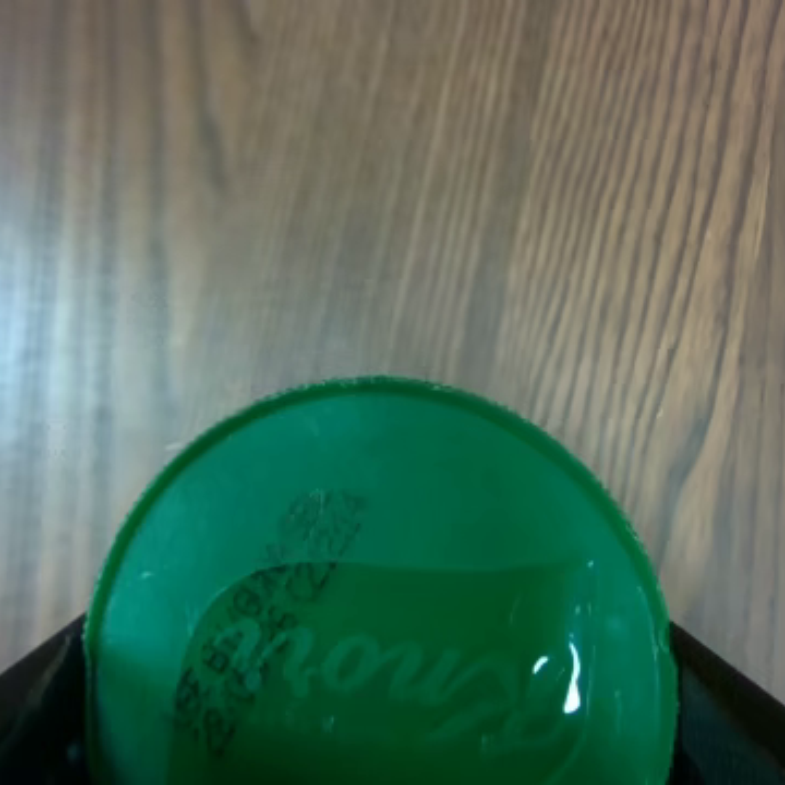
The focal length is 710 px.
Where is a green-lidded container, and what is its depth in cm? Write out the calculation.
Location: (378, 611)
Edges: (99, 581), (655, 581)
Size in pixels = 655 − 99 = 556 px
Real size ≈ 6.0 cm
Depth = focal length × real size ÷ size in pixels = 710 × 6.0 ÷ 556 = 7.7 cm
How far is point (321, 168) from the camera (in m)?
0.22
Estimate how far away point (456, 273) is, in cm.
21.8
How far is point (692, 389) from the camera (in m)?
0.21
